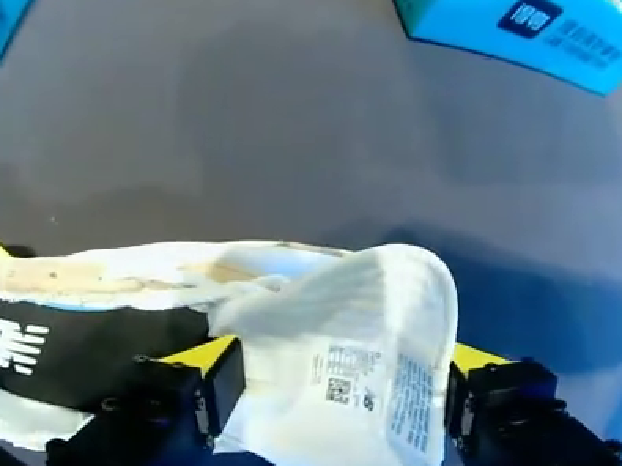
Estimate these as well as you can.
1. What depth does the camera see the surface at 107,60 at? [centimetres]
roughly 20.1cm
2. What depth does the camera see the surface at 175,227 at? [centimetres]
roughly 19.1cm
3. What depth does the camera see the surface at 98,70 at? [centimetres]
roughly 19.9cm
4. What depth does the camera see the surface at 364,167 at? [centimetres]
roughly 22.1cm
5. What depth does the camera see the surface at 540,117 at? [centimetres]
roughly 27.5cm
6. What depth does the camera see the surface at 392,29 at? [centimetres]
roughly 25.6cm
